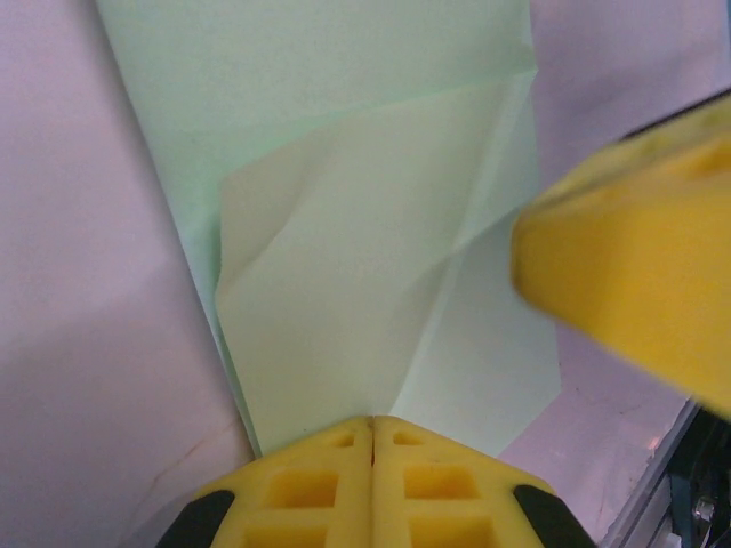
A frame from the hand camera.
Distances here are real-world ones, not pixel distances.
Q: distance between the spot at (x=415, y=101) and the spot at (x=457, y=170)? 1.9 centimetres.
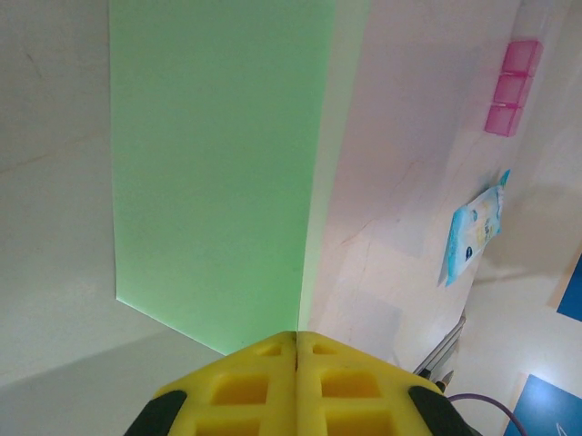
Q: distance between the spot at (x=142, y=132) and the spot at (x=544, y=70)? 61.3 centimetres.
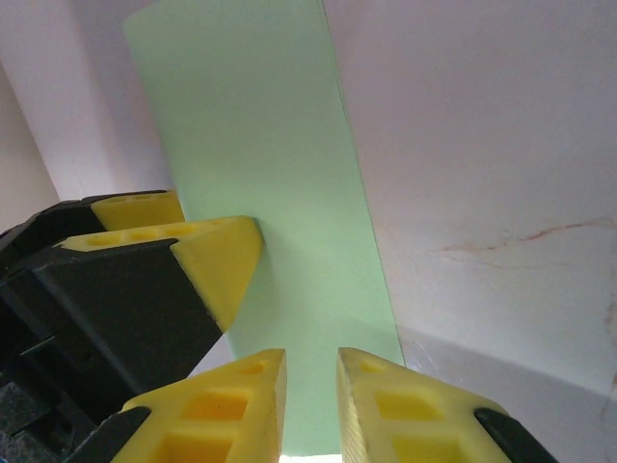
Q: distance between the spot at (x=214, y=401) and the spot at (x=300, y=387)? 12.0 centimetres.
